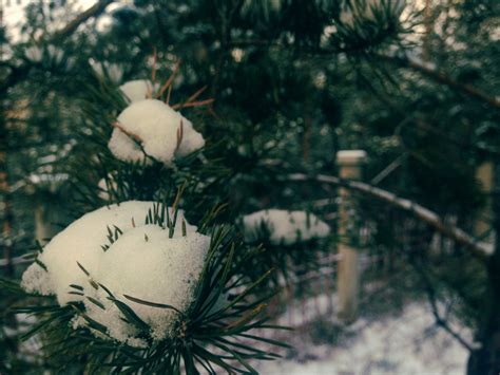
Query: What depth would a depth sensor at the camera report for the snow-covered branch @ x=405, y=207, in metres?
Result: ~2.34 meters
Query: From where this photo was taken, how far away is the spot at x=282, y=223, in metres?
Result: ~1.72 meters
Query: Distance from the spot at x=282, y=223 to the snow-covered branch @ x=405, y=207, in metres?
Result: ~0.79 meters
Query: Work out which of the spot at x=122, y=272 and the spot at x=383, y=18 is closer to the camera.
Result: The spot at x=122, y=272
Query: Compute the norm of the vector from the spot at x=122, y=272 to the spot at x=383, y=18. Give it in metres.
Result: ~0.85 meters
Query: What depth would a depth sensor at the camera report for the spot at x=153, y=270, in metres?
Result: ~1.17 meters
